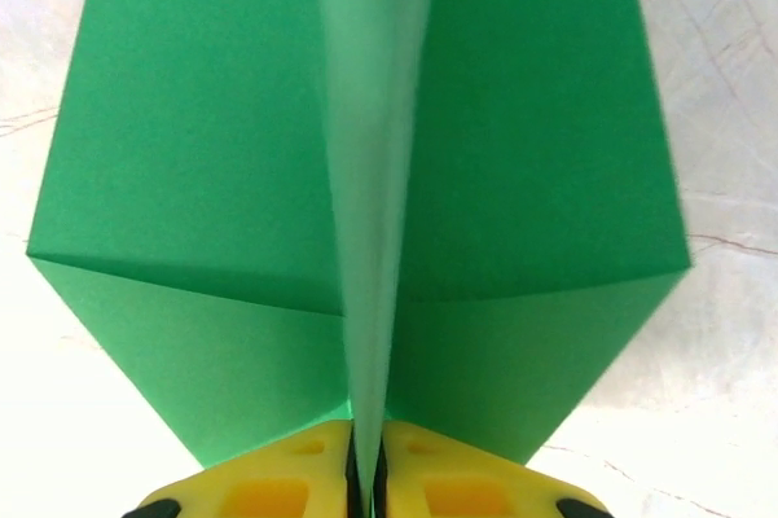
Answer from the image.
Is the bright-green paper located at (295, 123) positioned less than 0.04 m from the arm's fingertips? nope
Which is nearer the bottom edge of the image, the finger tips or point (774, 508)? point (774, 508)
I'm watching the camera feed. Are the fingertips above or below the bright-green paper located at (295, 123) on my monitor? below
